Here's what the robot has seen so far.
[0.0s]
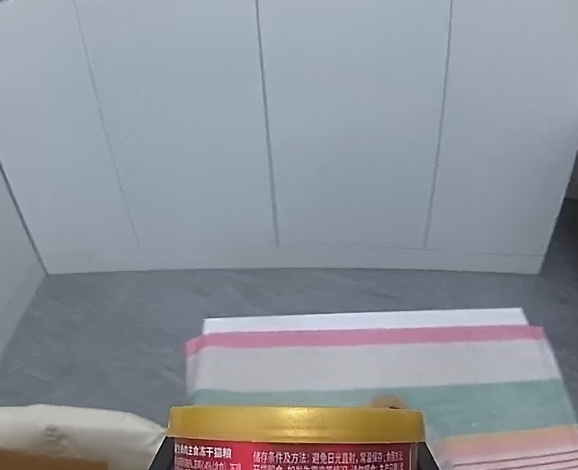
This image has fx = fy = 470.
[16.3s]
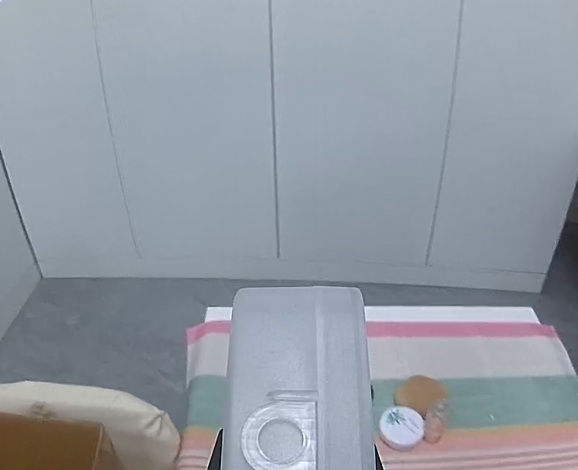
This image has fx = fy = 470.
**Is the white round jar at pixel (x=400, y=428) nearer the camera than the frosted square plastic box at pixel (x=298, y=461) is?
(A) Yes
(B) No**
(B) No

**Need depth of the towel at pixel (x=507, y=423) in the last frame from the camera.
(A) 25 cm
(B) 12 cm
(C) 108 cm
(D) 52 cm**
(D) 52 cm

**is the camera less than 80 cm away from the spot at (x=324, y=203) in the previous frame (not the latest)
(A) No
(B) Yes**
(A) No

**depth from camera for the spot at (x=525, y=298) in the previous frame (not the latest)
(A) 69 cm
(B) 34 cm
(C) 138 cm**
(C) 138 cm

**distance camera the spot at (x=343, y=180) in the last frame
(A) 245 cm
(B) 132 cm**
(B) 132 cm

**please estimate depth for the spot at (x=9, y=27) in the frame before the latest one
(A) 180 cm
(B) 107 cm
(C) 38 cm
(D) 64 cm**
(B) 107 cm

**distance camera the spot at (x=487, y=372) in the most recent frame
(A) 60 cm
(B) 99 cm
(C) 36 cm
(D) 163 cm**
(A) 60 cm

